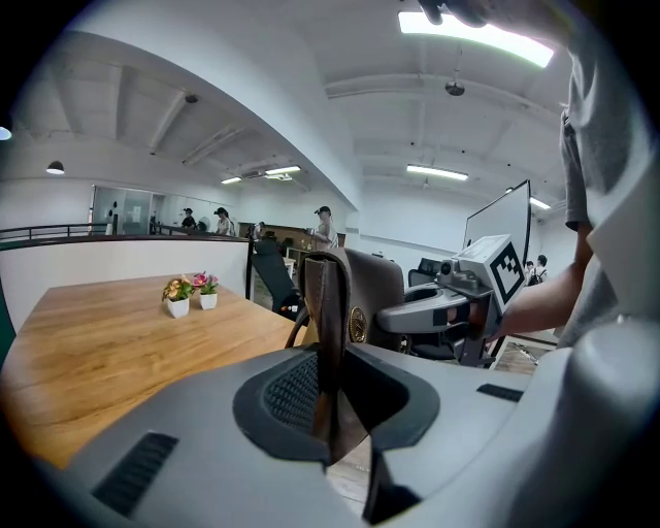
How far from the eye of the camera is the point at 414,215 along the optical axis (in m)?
3.888

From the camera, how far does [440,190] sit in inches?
139.77

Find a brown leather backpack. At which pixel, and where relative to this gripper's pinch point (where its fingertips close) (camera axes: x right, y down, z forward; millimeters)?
(372,291), offset (34, -27, 36)

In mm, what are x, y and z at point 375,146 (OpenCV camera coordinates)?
(1081, -2753, 3071)

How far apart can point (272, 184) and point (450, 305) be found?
6717 mm

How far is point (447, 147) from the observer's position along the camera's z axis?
2296 mm

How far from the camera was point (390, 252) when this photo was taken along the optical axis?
4.212m

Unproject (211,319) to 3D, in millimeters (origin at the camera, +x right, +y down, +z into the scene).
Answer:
(-455, 214, 498)

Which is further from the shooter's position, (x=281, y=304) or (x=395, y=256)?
(x=395, y=256)

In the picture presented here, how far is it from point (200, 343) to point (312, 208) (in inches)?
201.95

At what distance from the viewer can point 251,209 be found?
5.979 metres

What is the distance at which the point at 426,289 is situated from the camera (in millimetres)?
197

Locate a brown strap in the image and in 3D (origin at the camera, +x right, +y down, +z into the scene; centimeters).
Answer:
(331, 308), at (0.1, 2.7, 9.1)

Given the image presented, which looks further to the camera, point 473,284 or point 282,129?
point 282,129

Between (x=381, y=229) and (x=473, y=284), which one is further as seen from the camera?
(x=381, y=229)

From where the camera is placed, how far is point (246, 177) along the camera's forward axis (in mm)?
4497

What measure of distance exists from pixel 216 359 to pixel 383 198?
477.6 centimetres

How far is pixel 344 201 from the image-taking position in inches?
146.20

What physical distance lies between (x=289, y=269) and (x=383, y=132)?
329.6 cm
